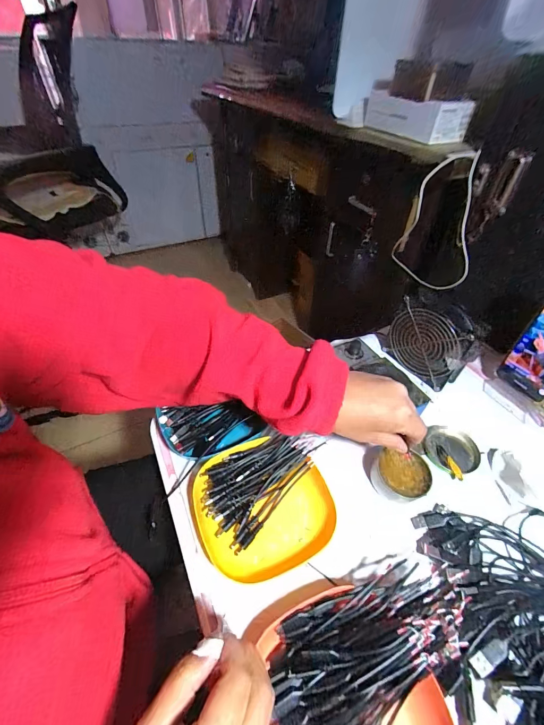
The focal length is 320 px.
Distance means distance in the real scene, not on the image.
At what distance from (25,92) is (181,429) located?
5.766 ft

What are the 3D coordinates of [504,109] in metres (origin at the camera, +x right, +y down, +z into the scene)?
(0.355, -0.387, 0.482)

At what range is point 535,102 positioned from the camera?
43.3 centimetres

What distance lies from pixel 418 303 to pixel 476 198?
23.5 centimetres

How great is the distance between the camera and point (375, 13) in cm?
63.5

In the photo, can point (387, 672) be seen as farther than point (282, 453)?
No

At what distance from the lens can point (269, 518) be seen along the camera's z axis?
34.6 centimetres

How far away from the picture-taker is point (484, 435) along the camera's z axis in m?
0.490

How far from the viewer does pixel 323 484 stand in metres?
0.362

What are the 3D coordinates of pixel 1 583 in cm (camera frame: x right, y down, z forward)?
(-15.4, 12.6, 18.0)

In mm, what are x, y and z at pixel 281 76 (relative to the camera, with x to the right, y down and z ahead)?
(34, -1056, 1162)

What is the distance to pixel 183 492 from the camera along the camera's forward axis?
36.5 cm

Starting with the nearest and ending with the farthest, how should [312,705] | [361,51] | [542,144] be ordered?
[312,705] < [542,144] < [361,51]

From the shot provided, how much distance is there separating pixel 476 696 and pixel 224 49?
241.1 cm

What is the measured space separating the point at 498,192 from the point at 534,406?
1.095 feet

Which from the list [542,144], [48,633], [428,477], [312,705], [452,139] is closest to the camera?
[48,633]

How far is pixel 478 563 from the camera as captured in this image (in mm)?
319

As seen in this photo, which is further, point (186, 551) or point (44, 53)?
point (44, 53)

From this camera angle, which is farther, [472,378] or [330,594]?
[472,378]

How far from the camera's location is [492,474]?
40.1 cm

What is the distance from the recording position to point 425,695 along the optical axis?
0.243 metres

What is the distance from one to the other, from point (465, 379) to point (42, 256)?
0.586 m

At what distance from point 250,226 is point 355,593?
132.0 centimetres
